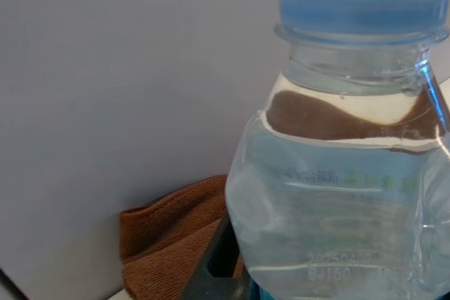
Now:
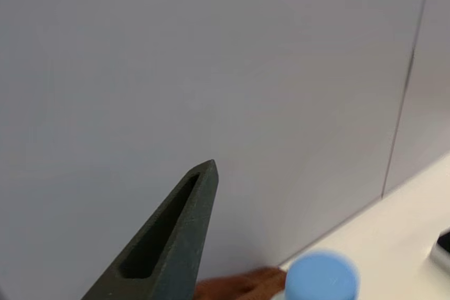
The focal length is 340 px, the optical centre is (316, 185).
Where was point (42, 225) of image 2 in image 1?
out of view
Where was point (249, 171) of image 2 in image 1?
[276, 21]
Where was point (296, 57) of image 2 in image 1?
out of view
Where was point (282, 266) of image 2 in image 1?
hidden
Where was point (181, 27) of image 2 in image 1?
out of view
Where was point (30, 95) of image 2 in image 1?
out of view
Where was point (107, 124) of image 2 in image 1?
out of view
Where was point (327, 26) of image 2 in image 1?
out of view
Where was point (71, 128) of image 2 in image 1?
out of view
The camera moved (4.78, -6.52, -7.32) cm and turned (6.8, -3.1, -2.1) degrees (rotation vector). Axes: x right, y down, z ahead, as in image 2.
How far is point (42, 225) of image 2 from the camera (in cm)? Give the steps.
Same point in image 1: out of view, so can't triangulate
Estimated depth: about 19.5 cm
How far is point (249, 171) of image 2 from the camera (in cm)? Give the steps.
Same point in image 1: (276, 21)
Lens distortion: small
Without the rotation = (276, 21) rotated by (-6.8, 3.1, 2.1) degrees = (301, 68)
Disparity in y = 68 - 171 = -103 px
Pixels from centre = 68 - 185 = -117 px
Depth = (focal length * move down - pixels from centre * move ahead) / disparity = (340 * (-6.52) - (-117) * (-7.32)) / (-103) = (-2216.8 - 856.44) / (-103) = -3073.24 / (-103) = 29.8 cm
